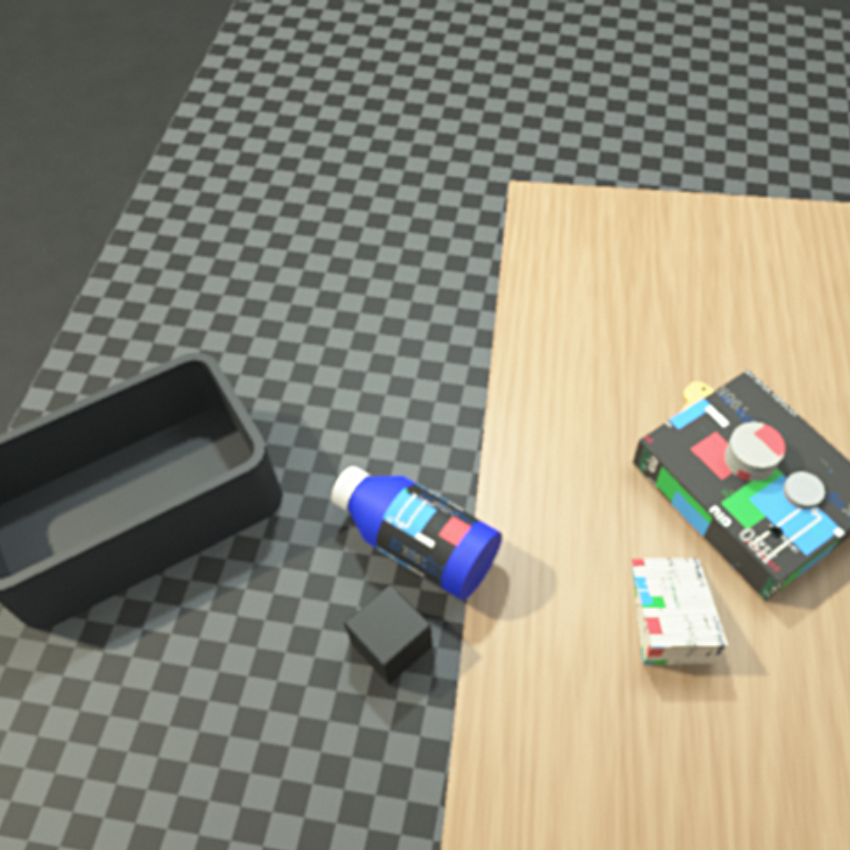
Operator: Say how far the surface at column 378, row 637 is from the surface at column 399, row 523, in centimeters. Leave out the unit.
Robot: 7.6
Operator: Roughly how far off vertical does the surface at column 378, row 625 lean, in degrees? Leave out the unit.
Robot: 90
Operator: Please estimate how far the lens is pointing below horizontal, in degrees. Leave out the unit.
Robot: 55
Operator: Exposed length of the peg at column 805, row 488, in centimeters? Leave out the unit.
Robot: 0.6
